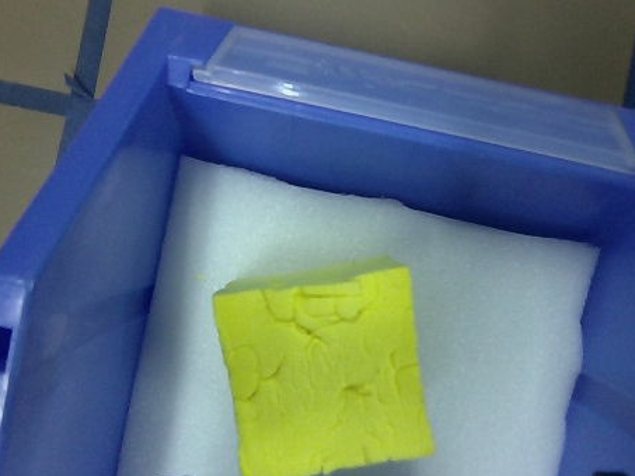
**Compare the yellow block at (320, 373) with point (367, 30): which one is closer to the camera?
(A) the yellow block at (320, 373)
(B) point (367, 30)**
(A)

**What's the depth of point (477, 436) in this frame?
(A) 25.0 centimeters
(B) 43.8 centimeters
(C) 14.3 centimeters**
(A)

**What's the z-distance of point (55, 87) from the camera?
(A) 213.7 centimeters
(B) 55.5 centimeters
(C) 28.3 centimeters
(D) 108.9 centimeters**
(C)

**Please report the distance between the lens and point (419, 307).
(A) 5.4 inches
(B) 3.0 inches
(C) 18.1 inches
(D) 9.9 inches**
(D)

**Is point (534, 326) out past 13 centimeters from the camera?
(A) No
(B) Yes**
(B)

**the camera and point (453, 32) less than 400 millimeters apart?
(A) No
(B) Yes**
(B)

